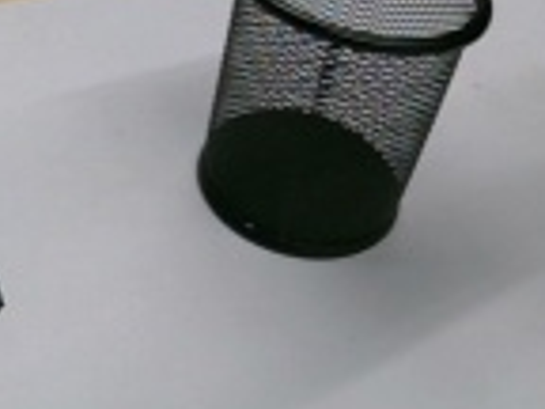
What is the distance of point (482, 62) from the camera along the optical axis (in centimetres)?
43.7

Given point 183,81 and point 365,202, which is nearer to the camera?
point 365,202

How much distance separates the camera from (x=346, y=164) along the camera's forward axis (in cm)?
28.1

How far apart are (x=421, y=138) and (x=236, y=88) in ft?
0.222

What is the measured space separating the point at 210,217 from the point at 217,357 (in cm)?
6.4

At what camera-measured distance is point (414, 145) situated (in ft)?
0.958

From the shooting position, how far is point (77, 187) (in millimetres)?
313

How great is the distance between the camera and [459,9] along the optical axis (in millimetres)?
287

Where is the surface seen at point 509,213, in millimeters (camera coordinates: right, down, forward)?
(101, 4, 353)

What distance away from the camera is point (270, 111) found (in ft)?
0.897

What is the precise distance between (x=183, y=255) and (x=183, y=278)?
0.036ft

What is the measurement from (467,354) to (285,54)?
12.4 cm

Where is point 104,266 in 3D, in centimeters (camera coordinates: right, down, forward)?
(-5.9, 2.2, 28.7)

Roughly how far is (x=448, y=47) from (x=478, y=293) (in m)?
0.105

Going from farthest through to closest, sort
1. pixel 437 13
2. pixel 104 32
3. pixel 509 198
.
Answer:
pixel 104 32 → pixel 509 198 → pixel 437 13

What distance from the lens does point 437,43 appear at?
0.823 ft

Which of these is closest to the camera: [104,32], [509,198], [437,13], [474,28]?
[474,28]

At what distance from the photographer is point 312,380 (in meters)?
0.271

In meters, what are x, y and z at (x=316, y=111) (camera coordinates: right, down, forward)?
(0.014, -0.030, 0.265)

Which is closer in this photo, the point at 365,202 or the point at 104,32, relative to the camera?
the point at 365,202

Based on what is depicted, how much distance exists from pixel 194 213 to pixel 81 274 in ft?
0.174

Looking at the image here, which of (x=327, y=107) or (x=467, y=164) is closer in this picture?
(x=327, y=107)

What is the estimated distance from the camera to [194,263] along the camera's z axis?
0.298m
